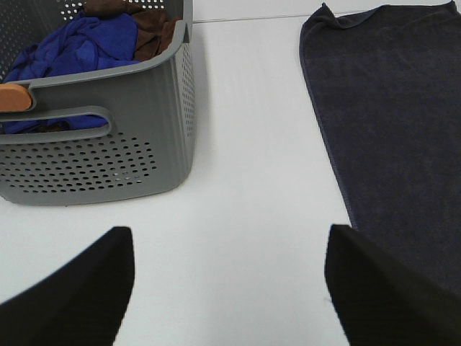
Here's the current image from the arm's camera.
Before grasping the basket @ [107, 151], does the gripper need to go left?
=> yes
Report the depth value at the basket @ [107, 151]. Use a full sentence.
=> The distance between the lens and the basket @ [107, 151] is 35.3 centimeters.
